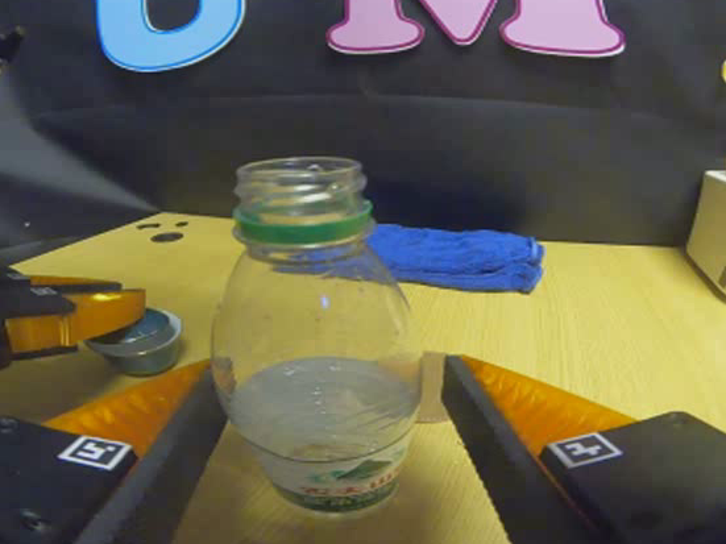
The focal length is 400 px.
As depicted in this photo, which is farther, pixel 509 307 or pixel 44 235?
pixel 44 235

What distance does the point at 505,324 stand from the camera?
1.269 feet

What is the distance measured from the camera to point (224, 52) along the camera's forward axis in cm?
45.9

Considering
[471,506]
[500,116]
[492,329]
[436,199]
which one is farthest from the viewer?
[436,199]

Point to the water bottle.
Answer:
(316, 348)

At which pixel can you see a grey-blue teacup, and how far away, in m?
(141,343), 0.258 m

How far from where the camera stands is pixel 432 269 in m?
0.50

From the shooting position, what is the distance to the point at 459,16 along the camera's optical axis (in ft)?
1.25

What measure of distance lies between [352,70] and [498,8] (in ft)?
0.73

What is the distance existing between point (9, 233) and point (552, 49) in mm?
1059

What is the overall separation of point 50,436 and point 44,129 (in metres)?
0.75

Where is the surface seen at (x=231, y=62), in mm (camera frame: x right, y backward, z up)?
(-186, -472, 337)

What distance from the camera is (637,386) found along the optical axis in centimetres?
26.2

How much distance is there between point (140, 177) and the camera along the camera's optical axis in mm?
646

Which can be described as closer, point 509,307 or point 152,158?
point 509,307

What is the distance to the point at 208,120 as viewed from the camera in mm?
548

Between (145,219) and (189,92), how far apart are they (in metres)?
0.34

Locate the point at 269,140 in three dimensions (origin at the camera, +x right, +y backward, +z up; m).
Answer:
(-0.140, -0.561, 0.224)

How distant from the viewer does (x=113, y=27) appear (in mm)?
408
